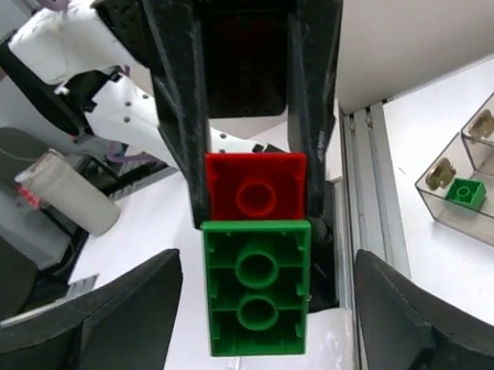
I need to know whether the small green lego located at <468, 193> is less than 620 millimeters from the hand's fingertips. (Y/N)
Y
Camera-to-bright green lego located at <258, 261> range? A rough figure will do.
137 millimeters
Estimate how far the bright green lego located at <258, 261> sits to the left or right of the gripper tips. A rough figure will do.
Left by 2 millimeters
